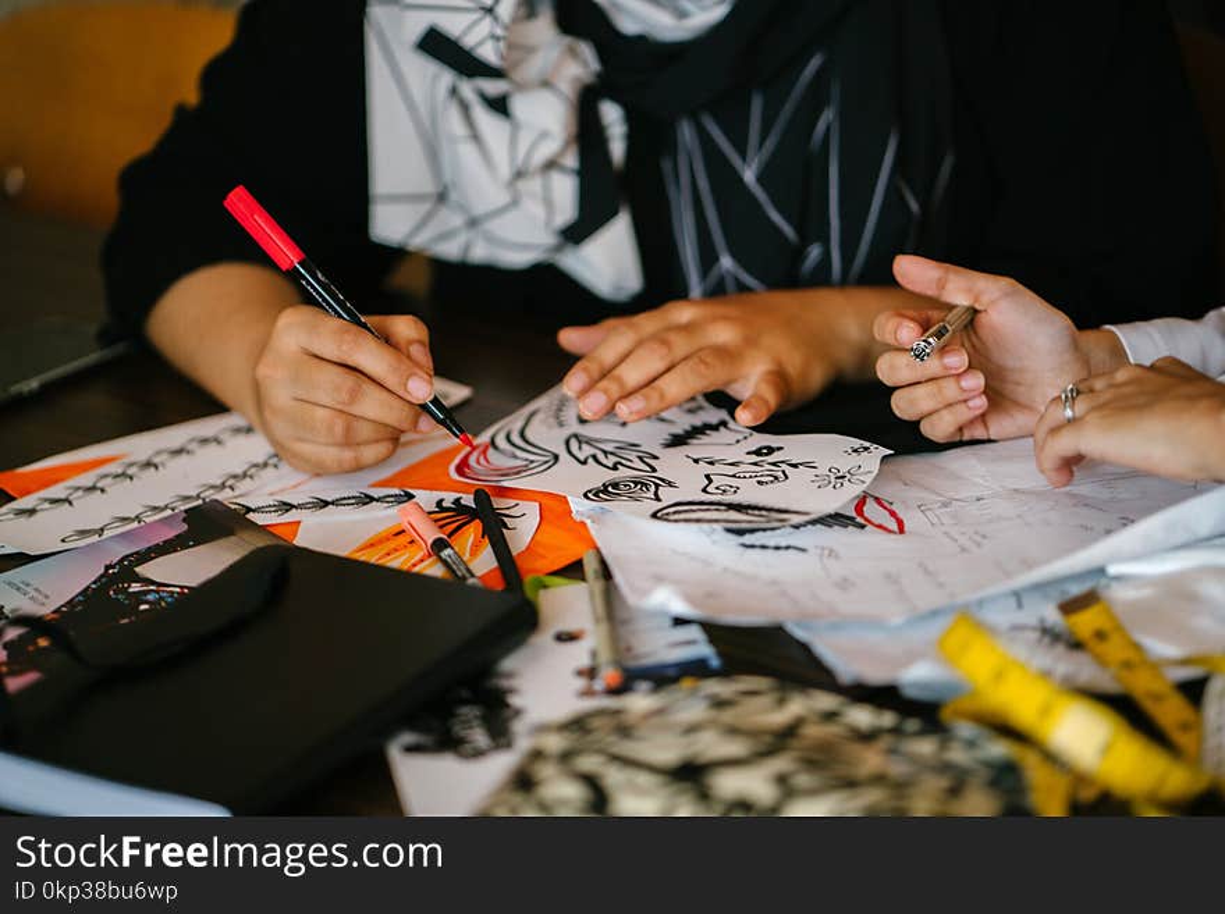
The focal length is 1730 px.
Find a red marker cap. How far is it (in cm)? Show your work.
Pixel: (263, 228)
Opposite edges: (230, 191), (294, 263)
Size in pixels = √((294 - 230)² + (263 - 191)²) = 96 px
Real size ≈ 5.5 cm
Distance = focal length · real size / size in pixels = 1730 · 5.5 / 96 = 99.1 cm
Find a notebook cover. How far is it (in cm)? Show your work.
Pixel: (283, 683)
Opposite edges: (24, 754), (525, 600)
Size in pixels = √((525 - 24)² + (754 - 600)²) = 524 px
Real size ≈ 22.7 cm
Distance = focal length · real size / size in pixels = 1730 · 22.7 / 524 = 74.9 cm
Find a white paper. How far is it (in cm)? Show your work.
Pixel: (911, 541)
Opposite edges: (615, 575), (1222, 502)
Size in pixels = √((1222 - 615)² + (575 - 502)²) = 611 px
Real size ≈ 30.3 cm
Distance = focal length · real size / size in pixels = 1730 · 30.3 / 611 = 85.8 cm
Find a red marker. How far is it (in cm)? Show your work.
Pixel: (318, 284)
Opposite edges: (228, 195), (473, 445)
Size in pixels = √((473 - 228)² + (445 - 195)²) = 350 px
Real size ≈ 19.8 cm
Distance = focal length · real size / size in pixels = 1730 · 19.8 / 350 = 97.9 cm
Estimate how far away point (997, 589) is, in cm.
80.2
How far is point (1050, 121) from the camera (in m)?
1.199
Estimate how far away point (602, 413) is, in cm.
99.7
